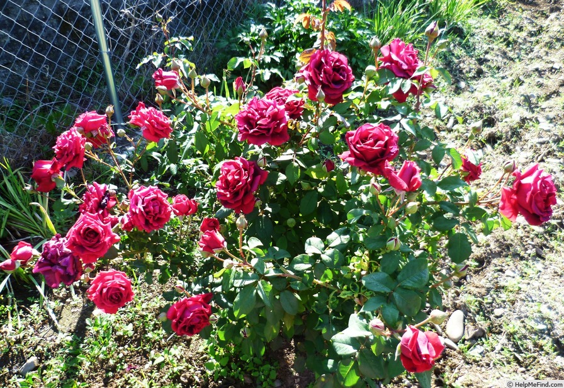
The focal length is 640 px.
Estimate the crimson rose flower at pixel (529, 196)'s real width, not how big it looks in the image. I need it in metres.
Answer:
about 0.10 metres
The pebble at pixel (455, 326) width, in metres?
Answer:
about 0.04 metres
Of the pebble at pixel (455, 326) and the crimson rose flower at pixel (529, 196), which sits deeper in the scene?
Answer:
the pebble
